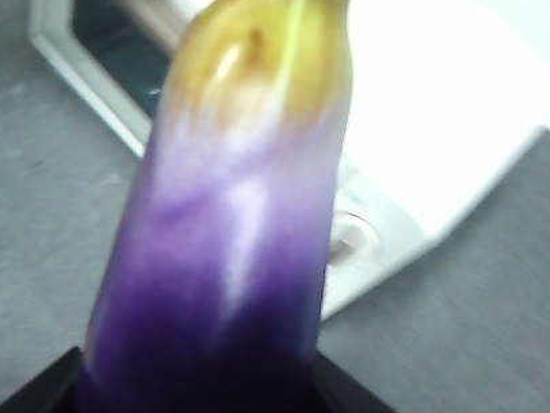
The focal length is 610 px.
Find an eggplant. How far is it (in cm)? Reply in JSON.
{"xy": [194, 385], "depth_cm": 8.3}
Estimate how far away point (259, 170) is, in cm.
8.6
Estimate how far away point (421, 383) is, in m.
0.540
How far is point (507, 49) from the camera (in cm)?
45.1
